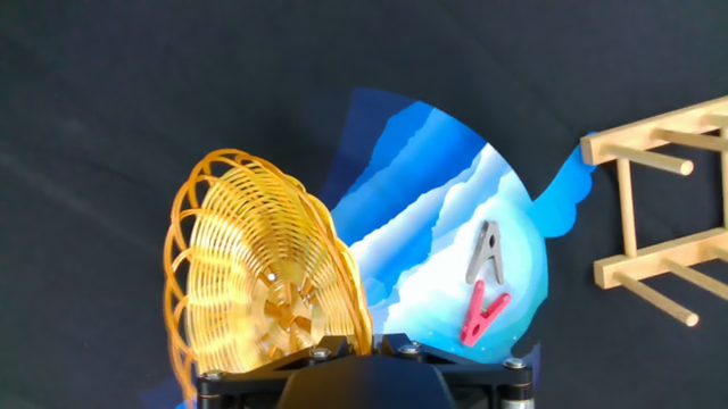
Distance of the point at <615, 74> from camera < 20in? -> yep
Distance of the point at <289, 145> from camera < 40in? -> yep
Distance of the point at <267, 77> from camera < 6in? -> nope
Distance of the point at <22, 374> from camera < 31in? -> yep
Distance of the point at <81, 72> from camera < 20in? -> yep
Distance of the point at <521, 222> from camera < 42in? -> yep
